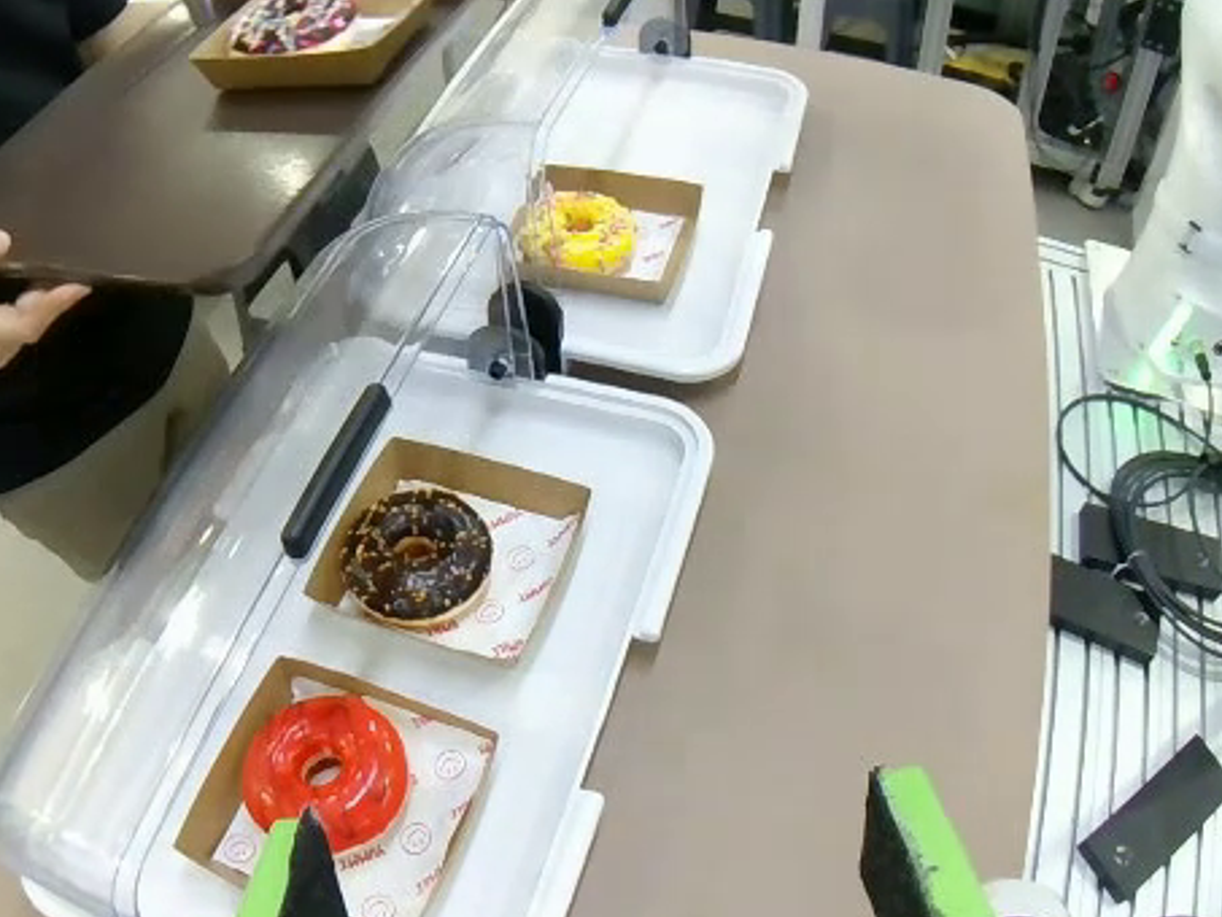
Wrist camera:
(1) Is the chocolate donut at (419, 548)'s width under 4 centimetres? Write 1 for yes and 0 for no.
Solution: 0
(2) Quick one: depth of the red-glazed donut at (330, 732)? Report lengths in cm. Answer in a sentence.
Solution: Relative to the camera, the red-glazed donut at (330, 732) sits at a depth of 52.3 centimetres.
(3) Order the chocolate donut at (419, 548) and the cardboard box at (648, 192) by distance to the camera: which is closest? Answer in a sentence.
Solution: Looking at the chocolate donut at (419, 548) and the cardboard box at (648, 192), what sits nearer the lens is the chocolate donut.
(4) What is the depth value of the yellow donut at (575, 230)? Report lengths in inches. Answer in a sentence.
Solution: Along the camera's viewing axis, the yellow donut at (575, 230) is 30.1 inches out.
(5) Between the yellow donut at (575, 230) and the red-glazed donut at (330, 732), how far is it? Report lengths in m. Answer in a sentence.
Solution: In the real scene, the red-glazed donut at (330, 732) and the yellow donut at (575, 230) are separated by 0.453 metres, point to point.
